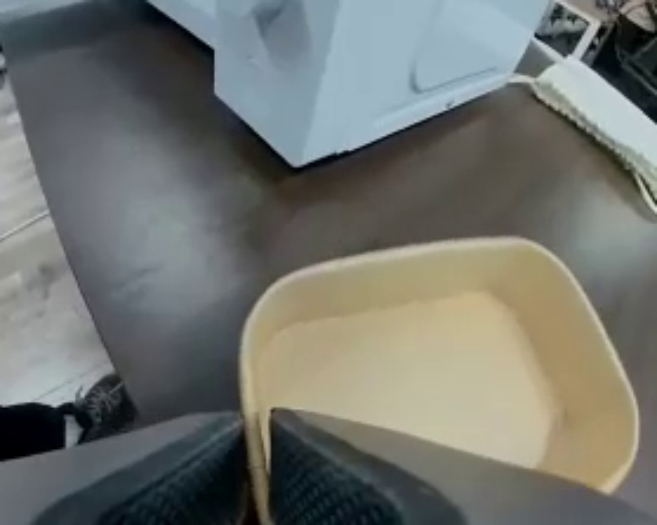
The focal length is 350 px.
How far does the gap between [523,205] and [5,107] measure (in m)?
1.93

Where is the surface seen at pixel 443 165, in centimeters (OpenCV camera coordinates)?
(8.7, -7.1, 26.0)

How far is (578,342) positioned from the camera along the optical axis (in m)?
0.17

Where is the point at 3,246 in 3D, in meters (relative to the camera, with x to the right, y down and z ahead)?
(-0.999, -0.037, 0.823)

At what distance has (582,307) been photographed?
6.42 inches

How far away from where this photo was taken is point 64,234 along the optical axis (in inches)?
6.12

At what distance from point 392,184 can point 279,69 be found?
0.351 feet

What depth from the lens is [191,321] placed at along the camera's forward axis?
0.15 meters

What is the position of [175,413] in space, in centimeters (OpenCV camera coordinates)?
(-6.0, 6.3, 13.0)

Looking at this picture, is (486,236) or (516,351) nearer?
(516,351)

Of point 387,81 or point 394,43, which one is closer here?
point 394,43

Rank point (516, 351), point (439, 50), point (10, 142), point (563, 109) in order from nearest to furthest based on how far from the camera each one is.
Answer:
point (516, 351)
point (439, 50)
point (563, 109)
point (10, 142)

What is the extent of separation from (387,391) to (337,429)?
0.190 ft

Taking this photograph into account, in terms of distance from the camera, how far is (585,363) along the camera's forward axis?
16.3cm

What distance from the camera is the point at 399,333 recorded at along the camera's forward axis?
164 mm

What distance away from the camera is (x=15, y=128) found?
3.545 feet

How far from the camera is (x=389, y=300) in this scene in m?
0.16

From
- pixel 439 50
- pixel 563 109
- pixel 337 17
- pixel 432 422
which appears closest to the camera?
pixel 337 17

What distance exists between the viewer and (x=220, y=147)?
0.704 feet

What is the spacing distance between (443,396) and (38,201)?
4.304 ft

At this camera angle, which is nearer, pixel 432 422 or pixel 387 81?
pixel 432 422

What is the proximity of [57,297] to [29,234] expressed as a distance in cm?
27.1

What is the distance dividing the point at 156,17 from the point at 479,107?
351mm
